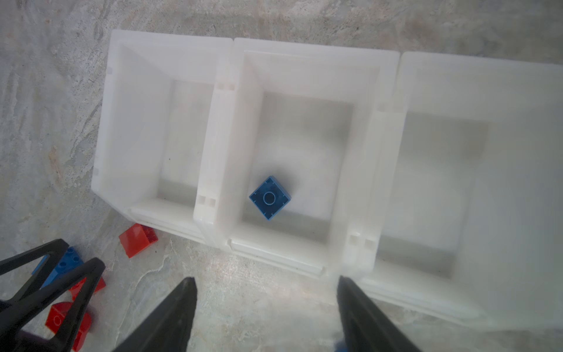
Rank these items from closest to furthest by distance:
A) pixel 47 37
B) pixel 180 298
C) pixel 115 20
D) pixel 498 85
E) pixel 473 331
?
1. pixel 180 298
2. pixel 498 85
3. pixel 473 331
4. pixel 115 20
5. pixel 47 37

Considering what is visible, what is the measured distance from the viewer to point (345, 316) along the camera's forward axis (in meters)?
0.085

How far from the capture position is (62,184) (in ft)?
0.984

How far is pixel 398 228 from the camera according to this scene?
20.2 cm

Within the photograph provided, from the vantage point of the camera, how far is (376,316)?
0.218 feet

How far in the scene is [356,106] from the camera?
0.660ft

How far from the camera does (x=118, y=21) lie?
0.273 m

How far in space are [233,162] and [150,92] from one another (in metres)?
0.135

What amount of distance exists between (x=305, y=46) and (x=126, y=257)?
32.8cm

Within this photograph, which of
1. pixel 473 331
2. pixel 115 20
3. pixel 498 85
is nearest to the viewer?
pixel 498 85

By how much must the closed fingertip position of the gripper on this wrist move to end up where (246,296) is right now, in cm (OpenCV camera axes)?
(-2.5, 8.6, 14.6)

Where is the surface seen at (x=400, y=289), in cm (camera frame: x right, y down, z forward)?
(10.9, 8.8, 16.3)

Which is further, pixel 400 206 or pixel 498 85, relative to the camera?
pixel 400 206

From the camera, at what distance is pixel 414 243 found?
0.653ft

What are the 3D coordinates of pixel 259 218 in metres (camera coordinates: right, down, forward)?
(-0.010, 0.046, 0.233)

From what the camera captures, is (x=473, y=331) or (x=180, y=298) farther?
(x=473, y=331)

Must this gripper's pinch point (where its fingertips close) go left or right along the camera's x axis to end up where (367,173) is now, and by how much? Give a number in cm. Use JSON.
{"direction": "right", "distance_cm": 7.0}

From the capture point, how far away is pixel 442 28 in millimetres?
192

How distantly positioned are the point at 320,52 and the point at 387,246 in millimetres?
185

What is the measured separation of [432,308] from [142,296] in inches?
13.08

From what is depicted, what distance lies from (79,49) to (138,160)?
0.215 m

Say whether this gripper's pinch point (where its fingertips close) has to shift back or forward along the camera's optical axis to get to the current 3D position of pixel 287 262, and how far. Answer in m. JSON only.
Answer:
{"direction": "forward", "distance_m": 0.094}

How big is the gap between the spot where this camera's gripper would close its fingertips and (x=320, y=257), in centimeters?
10.5

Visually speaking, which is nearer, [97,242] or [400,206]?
[400,206]

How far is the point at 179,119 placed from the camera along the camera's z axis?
0.253 metres

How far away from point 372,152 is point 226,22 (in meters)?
0.226

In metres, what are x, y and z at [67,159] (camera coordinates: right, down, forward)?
(-0.303, -0.024, 0.297)
